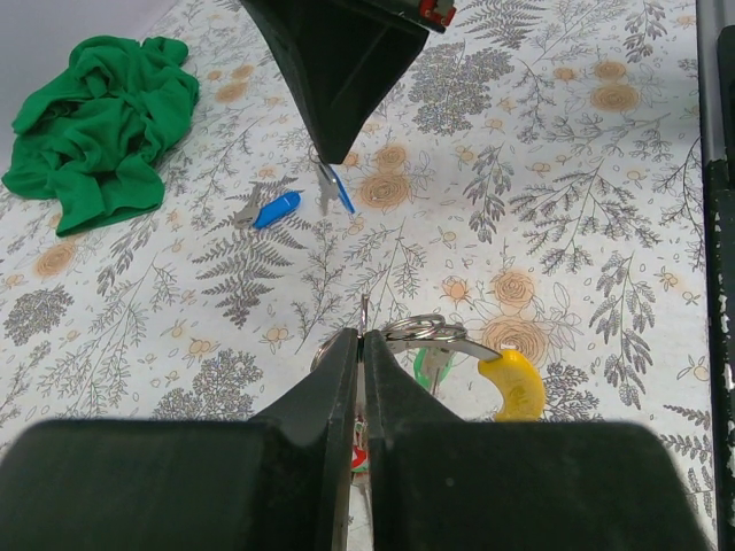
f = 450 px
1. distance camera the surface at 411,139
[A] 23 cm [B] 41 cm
[B] 41 cm
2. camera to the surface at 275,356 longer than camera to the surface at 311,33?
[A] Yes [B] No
[A] Yes
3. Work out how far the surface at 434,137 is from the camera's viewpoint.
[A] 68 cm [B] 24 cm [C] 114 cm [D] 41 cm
[D] 41 cm
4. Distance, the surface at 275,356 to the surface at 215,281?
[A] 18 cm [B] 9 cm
[B] 9 cm
